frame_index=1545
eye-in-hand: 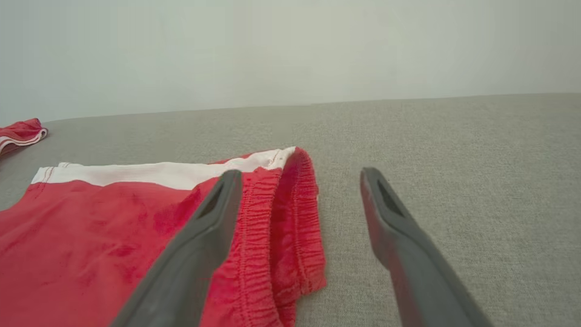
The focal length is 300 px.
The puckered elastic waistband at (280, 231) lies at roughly 0.189 m from the camera.
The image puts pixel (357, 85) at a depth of 0.586 m.
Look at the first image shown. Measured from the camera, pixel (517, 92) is 0.519 m away.
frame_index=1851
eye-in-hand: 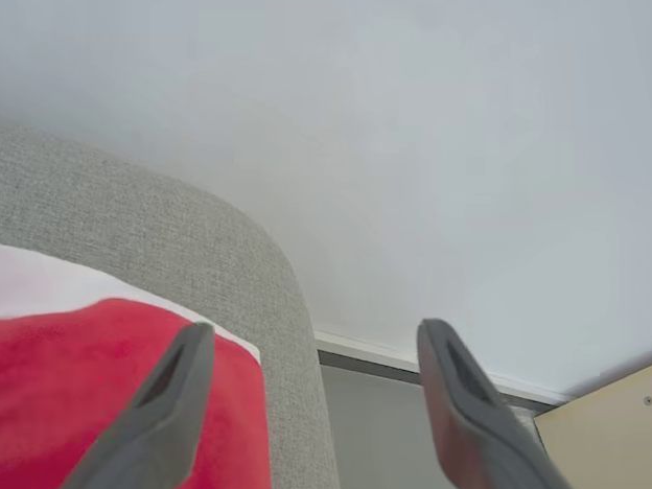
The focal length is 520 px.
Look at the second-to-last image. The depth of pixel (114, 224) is 0.243 m.
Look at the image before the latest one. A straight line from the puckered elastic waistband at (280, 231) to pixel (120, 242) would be 0.128 m long.
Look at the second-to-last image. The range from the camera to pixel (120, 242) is 0.228 m.
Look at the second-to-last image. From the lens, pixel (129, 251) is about 0.225 m away.
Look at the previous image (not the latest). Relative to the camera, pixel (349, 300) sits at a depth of 0.181 m.
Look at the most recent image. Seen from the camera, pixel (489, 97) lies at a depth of 0.410 m.
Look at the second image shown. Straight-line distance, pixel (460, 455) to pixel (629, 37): 0.413 m.
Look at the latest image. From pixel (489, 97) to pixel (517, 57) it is 0.033 m.
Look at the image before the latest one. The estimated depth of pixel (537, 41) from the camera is 0.471 m.
